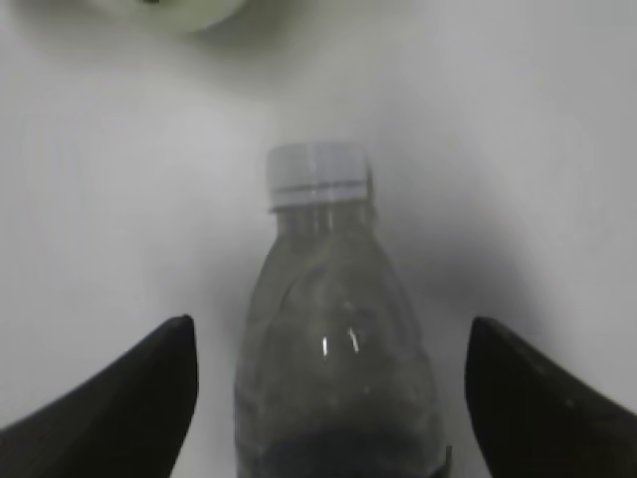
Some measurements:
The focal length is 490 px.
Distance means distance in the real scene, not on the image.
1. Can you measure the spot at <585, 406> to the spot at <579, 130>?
13.0 centimeters.
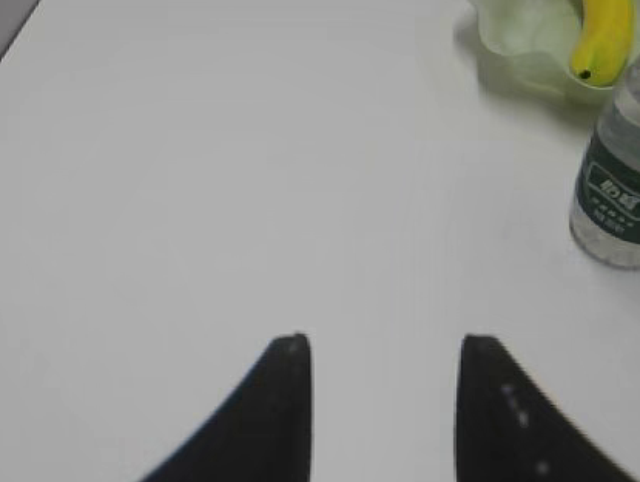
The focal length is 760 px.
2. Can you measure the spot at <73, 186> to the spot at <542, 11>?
37.8 centimeters.
